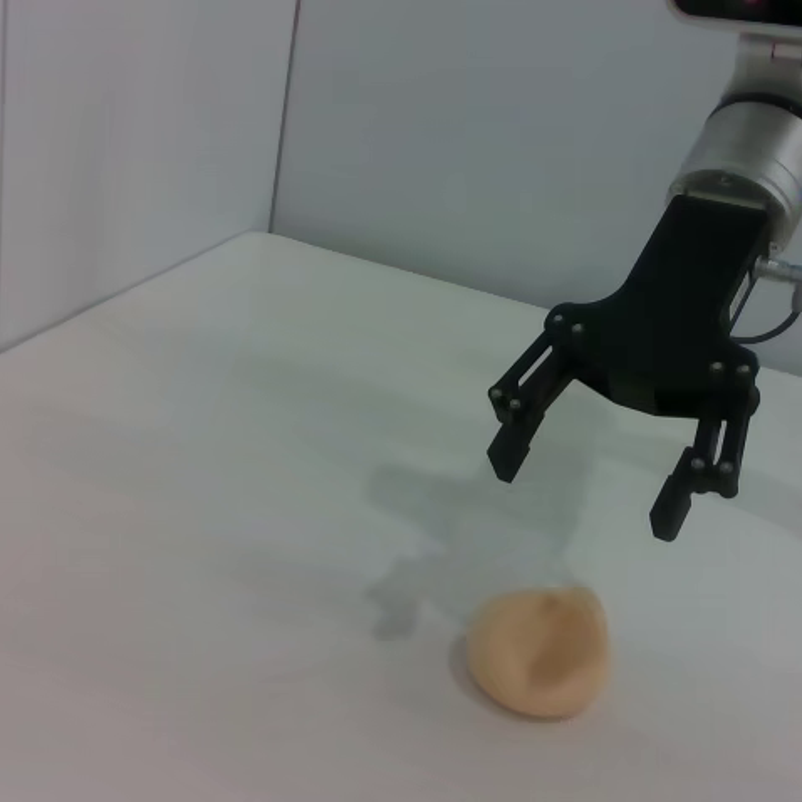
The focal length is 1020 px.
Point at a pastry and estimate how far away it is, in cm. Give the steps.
Position in the image: (541, 651)
Edge pixels: (464, 660), (608, 649)
Size in pixels = sqrt((608 - 464)^2 + (660 - 649)^2) = 144 px
True size ≈ 6.2 cm
Distance from the camera = focal length * true size / size in pixels = 1020 * 6.2 / 144 = 43.9 cm
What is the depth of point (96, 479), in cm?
50.9
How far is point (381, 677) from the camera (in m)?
0.424
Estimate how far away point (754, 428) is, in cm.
75.4
